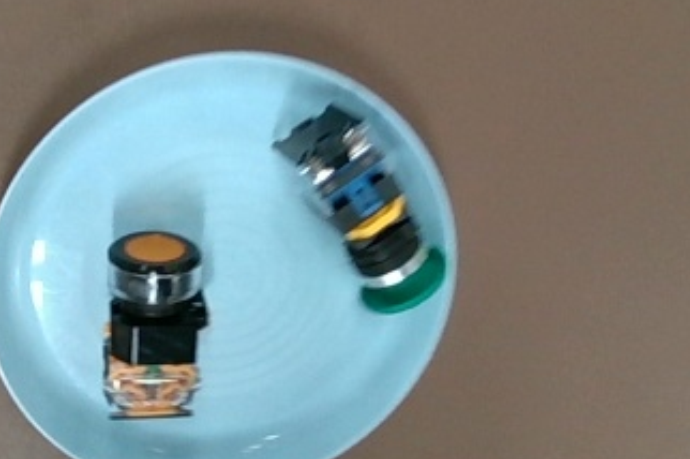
The light blue plate @ (x=166, y=151): how wide? In centimeters, please.
=> 18.7 cm.
